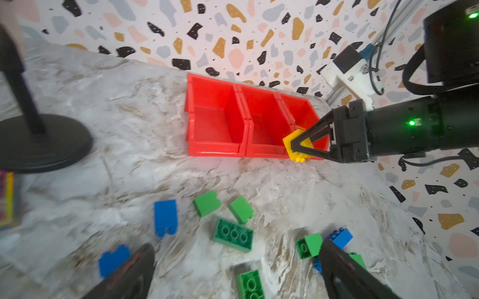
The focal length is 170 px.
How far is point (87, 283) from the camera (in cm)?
20.3
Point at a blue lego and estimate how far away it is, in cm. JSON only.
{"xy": [166, 217], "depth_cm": 24.4}
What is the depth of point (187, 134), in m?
0.38
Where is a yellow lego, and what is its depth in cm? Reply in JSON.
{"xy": [289, 142], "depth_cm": 28.4}
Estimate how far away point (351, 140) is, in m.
0.20
